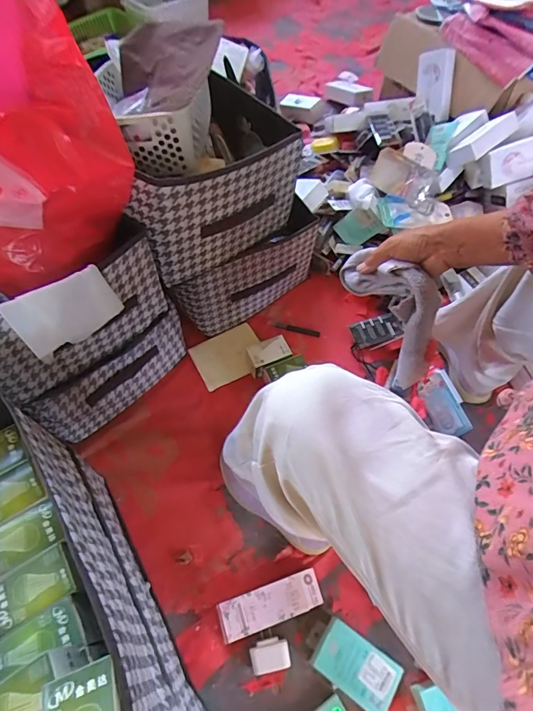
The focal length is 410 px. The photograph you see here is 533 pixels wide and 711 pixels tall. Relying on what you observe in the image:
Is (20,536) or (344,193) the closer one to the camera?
(20,536)

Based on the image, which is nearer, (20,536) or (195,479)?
(20,536)

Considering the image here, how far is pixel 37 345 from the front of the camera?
1.660 feet

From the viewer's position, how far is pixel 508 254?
0.44 meters

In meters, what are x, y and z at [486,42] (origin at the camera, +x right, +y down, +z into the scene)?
(0.506, -0.720, 0.937)

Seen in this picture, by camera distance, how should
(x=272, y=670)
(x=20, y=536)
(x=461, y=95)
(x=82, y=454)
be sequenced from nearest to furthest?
(x=20, y=536)
(x=272, y=670)
(x=82, y=454)
(x=461, y=95)

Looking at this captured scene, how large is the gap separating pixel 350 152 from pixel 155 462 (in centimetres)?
87.0

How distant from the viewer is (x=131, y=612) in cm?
43.1

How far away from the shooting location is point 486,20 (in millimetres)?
940

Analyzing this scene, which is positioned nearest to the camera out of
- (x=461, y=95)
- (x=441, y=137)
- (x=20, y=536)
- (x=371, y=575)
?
(x=371, y=575)

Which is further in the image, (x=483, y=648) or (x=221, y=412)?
(x=221, y=412)

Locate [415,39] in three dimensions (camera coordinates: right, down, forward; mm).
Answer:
(423, -895, 1157)

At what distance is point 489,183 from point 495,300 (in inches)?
19.45

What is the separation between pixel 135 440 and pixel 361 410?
22.26 inches

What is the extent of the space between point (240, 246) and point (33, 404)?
418 mm

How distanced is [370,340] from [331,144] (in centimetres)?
55.0

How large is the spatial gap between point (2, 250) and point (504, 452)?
0.56 meters

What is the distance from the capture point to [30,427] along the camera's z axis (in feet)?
1.47

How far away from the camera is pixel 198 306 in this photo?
2.565 feet

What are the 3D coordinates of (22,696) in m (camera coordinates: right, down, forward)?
(-0.196, 0.275, 0.328)

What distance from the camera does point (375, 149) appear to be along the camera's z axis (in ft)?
3.33

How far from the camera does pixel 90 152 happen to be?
0.48 meters

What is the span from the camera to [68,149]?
0.46 meters
